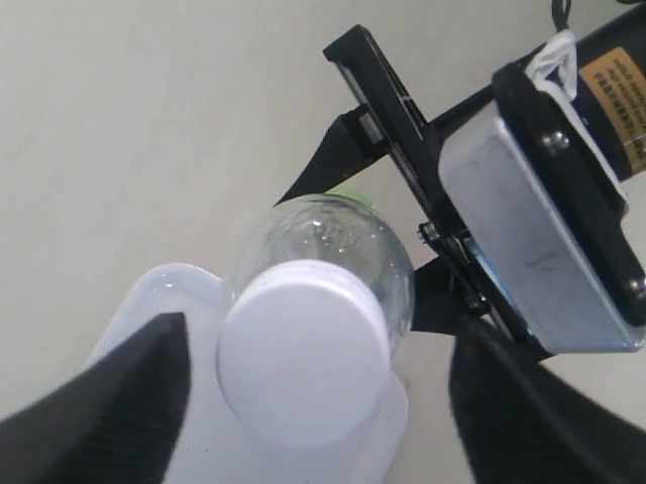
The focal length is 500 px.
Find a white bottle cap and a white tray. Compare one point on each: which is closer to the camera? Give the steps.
White bottle cap: at (304, 367), depth ≈ 10.6 cm
White tray: at (216, 453), depth ≈ 30.9 cm
Comparison: 10.6 < 30.9
Answer: white bottle cap
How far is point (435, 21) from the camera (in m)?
0.373
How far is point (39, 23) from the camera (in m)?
0.342
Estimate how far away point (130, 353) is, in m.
0.093
